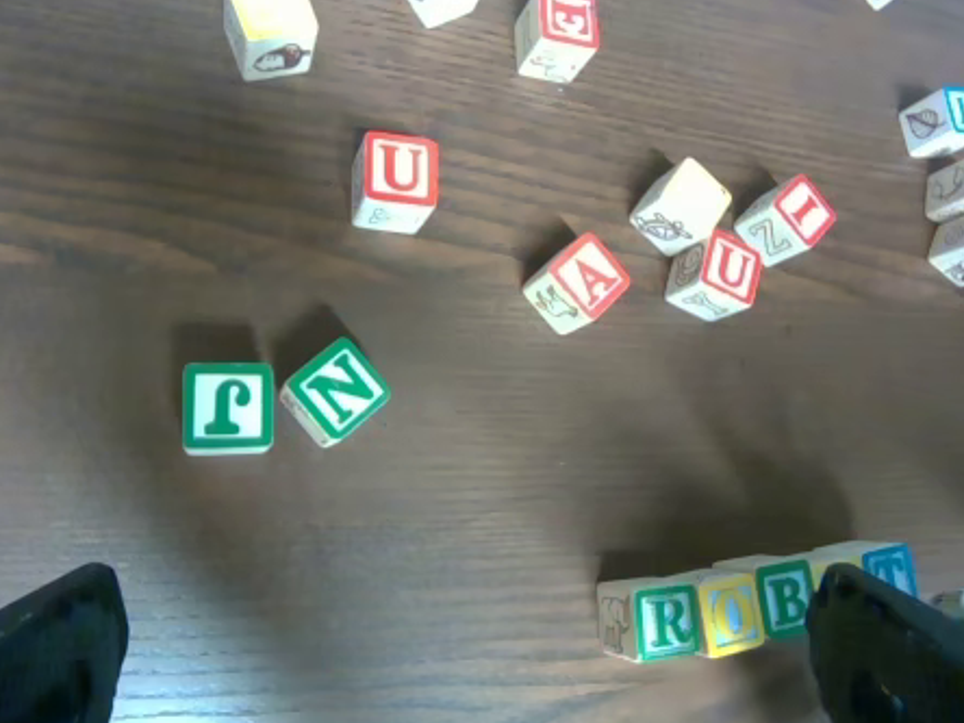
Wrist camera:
Q: Width of the green block near x=226, y=389 please.
[a] 30 millimeters
[b] 60 millimeters
A: a
Q: How wide should I open the fingers to get around the red-lettered cube near x=396, y=174?
[a] 34 millimeters
[b] 78 millimeters
[c] 52 millimeters
A: a
